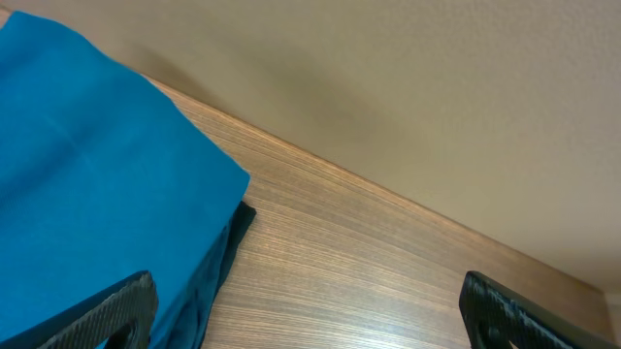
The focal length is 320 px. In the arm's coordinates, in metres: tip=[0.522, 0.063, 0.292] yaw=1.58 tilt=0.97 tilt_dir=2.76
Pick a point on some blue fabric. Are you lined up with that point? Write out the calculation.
Blue fabric: pixel (123, 188)
Spot straight below the gripper: (182, 301)
Gap right in the picture: about -0.061 m
Gap up in the picture: about 0.072 m
Picture right, in the arm's axes = (cos(yaw), sin(yaw)) = (cos(1.58), sin(1.58)) = (-0.009, 1.000)
Picture up, in the arm's axes = (-sin(yaw), cos(yaw)) = (-1.000, -0.009)
Move = gap right * picture right + gap up * picture up = -0.061 * (-0.009, 1.000) + 0.072 * (-1.000, -0.009) = (-0.071, -0.062) m
New position = tip + move = (0.522, 0.063) + (-0.071, -0.062) = (0.451, 0.001) m
Distance to move = sqrt((-0.071)^2 + (-0.062)^2) = 0.094 m
Lined up (within 0.02 m)? 0.094 >= 0.02, so no
